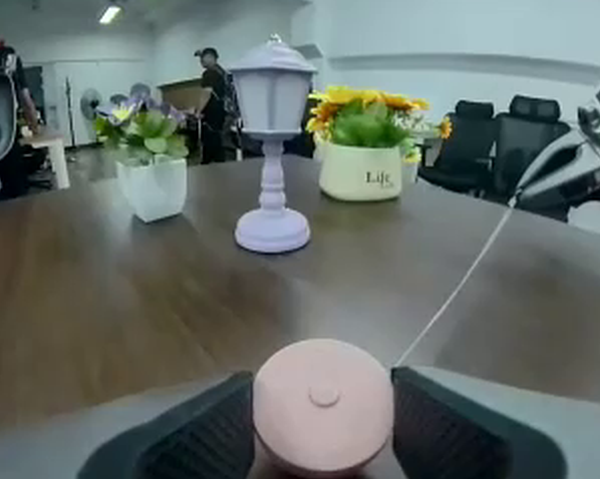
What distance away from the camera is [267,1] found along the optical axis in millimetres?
3161

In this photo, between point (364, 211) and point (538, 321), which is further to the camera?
point (364, 211)

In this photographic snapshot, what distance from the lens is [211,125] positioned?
10.467 ft

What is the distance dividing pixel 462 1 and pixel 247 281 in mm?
2951

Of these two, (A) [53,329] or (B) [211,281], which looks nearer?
(A) [53,329]

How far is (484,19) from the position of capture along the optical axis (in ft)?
6.015

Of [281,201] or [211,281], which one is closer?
[211,281]

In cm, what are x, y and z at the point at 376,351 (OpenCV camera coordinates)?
(4.5, 6.7, 17.2)

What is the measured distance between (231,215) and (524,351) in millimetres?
326

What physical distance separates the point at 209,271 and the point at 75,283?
0.115 meters

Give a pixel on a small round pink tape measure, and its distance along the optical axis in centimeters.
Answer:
(322, 401), 10.4 centimeters

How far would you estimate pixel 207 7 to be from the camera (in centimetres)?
392.4

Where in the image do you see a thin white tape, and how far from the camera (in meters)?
(466,269), 0.259 meters

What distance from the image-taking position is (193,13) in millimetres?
4166

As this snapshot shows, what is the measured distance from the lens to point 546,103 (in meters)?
1.503

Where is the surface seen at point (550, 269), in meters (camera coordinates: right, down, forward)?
(0.254, 0.034, 0.253)

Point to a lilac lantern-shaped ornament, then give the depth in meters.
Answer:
(271,167), 0.275 meters

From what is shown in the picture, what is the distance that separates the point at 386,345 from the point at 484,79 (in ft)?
9.207

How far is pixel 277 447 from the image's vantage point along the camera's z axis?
9.7cm

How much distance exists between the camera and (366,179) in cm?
41.2
